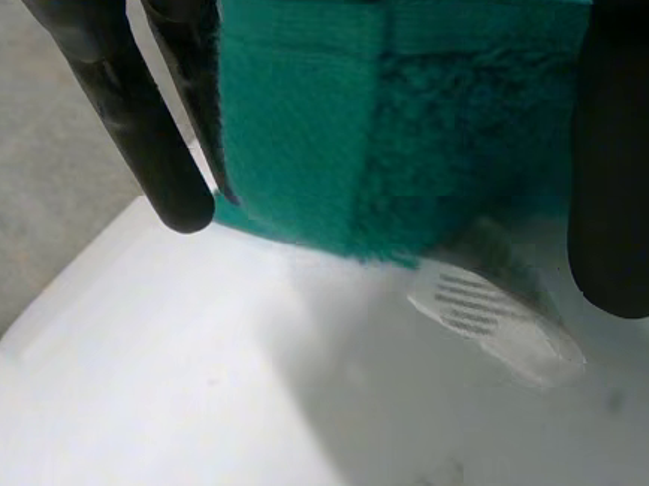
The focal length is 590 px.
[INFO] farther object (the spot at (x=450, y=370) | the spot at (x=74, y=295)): the spot at (x=74, y=295)
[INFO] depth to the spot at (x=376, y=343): 0.190 m
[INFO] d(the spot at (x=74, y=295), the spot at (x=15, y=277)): 0.152 m
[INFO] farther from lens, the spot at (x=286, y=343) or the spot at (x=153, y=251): the spot at (x=153, y=251)
